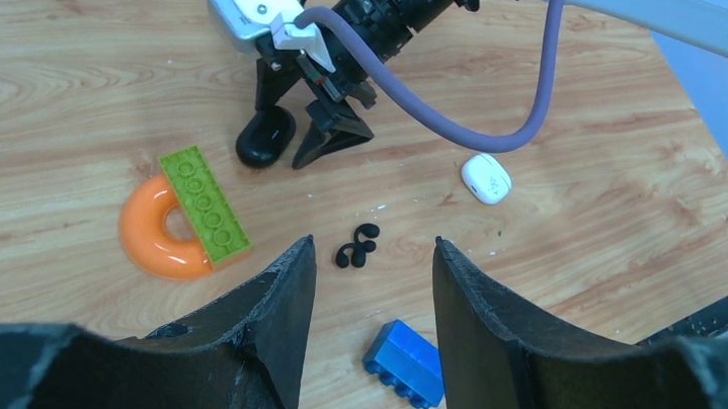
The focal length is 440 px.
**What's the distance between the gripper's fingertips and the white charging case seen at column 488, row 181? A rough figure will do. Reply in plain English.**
The straight-line distance between the gripper tips and the white charging case is 33cm.

